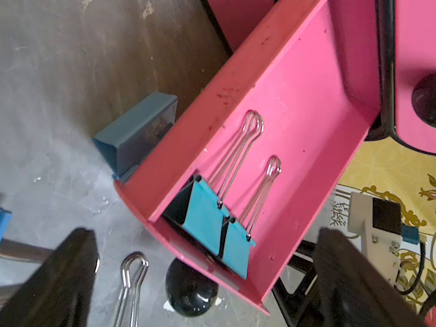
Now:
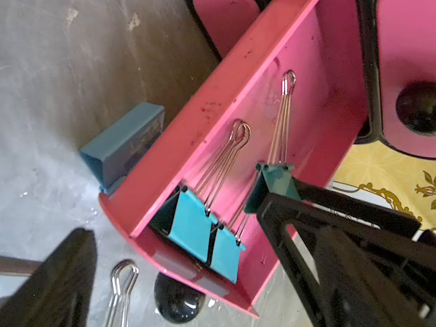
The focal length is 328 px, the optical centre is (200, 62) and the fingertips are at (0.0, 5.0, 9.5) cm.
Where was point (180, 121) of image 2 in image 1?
[196, 108]
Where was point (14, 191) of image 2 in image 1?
[28, 175]
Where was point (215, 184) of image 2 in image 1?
[227, 176]
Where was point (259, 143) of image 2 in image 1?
[272, 136]
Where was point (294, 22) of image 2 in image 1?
[311, 9]
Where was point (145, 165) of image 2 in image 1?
[160, 152]
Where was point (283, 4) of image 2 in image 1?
out of view
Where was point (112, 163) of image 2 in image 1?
[125, 152]
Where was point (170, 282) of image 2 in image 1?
[184, 273]
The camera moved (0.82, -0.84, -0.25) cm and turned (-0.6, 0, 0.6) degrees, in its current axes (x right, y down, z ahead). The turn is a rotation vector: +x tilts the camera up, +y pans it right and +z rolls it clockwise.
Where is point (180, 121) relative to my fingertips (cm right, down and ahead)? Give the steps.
Match in image 1: (196, 108)
Lens distortion: small
Corrected for the turn = (196, 108) rotated by (0.6, 0, -0.6) degrees = (196, 105)
Disparity in x = 196 - 180 = 16 px
Pixels from centre = 196 - 200 = -4 px
Depth = (focal length * move right - pixels from centre * move ahead) / disparity = (328 * 0.82 - (-4) * (-0.25)) / 16 = (268.96 - 1) / 16 = 267.96 / 16 = 16.7 cm
Right of the camera ≈ -1.0 cm
Down from the camera ≈ 2.8 cm
From the fingertips = (right, down, depth) - fingertips = (-1.0, 2.8, 16.7) - (0.0, 5.0, 9.5) = (-1.0, -2.2, 7.2) cm
If I closed now, would that point be between the fingertips? no
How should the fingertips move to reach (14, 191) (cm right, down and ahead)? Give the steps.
Match in image 1: (28, 175)
Lens distortion: small
Corrected for the turn = (28, 175) rotated by (0.6, 0, -0.6) degrees = (30, 173)
Disparity in y = 173 - 191 = -18 px
Pixels from centre = 173 - 62 = 111 px
Depth = (focal length * move down - pixels from centre * move ahead) / disparity = (328 * (-0.84) - 111 * (-0.25)) / (-18) = (-275.52 - (-27.75)) / (-18) = -247.77 / (-18) = 13.8 cm
Right of the camera ≈ -7.9 cm
Down from the camera ≈ 5.1 cm
From the fingertips = (right, down, depth) - fingertips = (-7.9, 5.1, 13.8) - (0.0, 5.0, 9.5) = (-7.9, 0.1, 4.3) cm
If I closed now, would that point be between the fingertips? no
